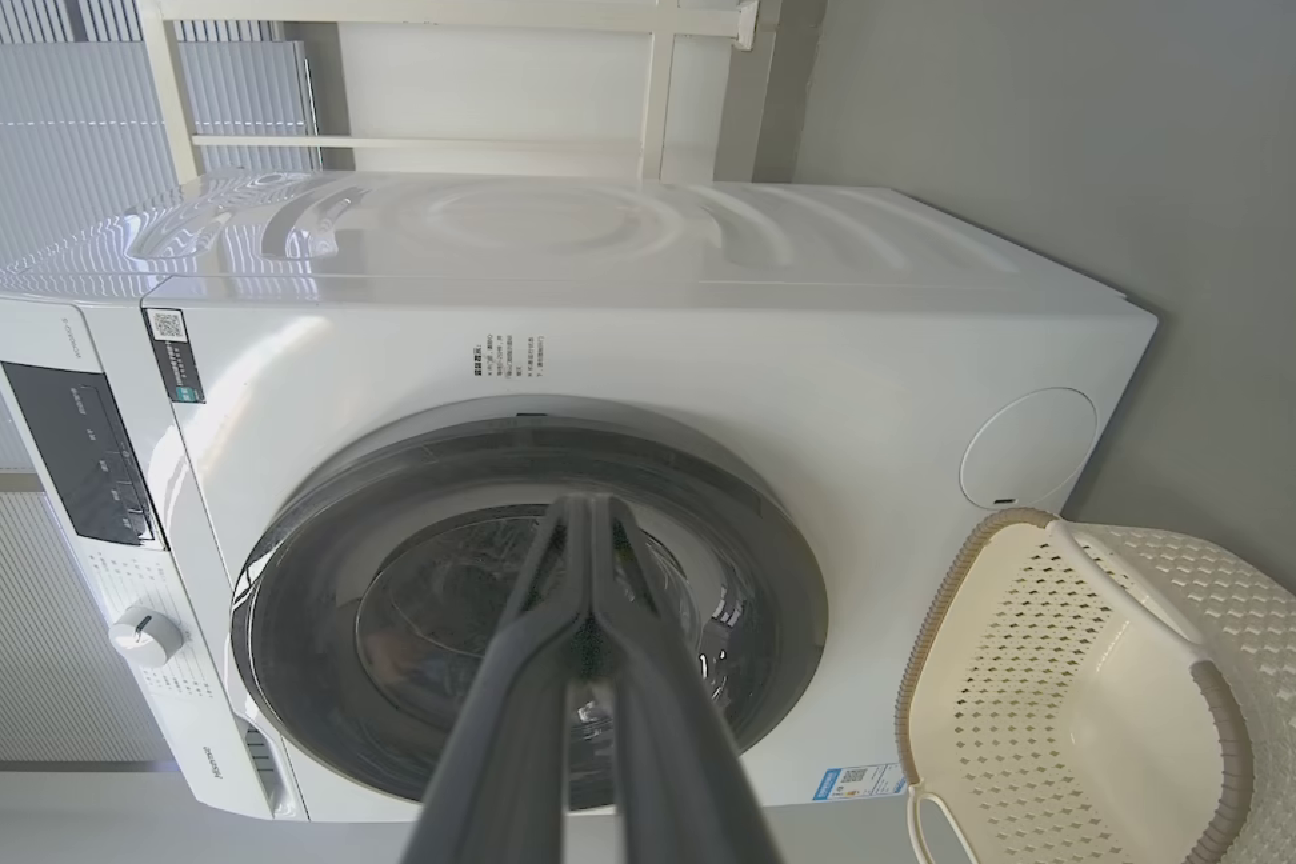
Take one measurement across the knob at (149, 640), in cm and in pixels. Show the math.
True size ~ 5.1 cm
Opposite edges: (123, 614), (168, 659)
Size in the image = sqrt((168 - 123)**2 + (659 - 614)**2) = 64 px
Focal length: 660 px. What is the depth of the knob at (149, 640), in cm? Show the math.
Depth = focal length * true size / size in the image = 660 * 5.1 / 64 = 52.6 cm
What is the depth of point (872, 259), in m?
0.496
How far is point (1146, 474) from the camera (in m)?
0.456
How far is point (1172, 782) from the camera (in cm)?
44.5
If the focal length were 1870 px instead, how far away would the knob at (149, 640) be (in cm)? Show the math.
Depth = focal length * true size / size in the image = 1870 * 5.1 / 64 = 149.0 cm
